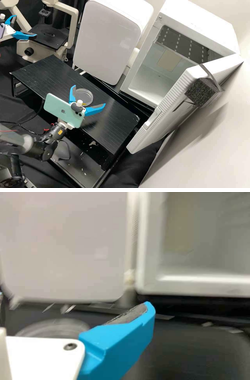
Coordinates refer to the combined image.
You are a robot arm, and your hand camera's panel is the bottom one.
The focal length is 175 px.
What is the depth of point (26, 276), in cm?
38.2
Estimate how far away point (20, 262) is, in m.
0.373
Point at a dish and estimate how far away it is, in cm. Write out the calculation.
Position in the image: (55, 327)
Opposite edges: (25, 327), (88, 328)
Apparent size = sqrt((88 - 25)^2 + (328 - 327)^2) = 63 px
True size: about 12.1 cm
Depth = focal length * true size / apparent size = 175 * 12.1 / 63 = 33.6 cm
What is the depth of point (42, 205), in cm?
33.6
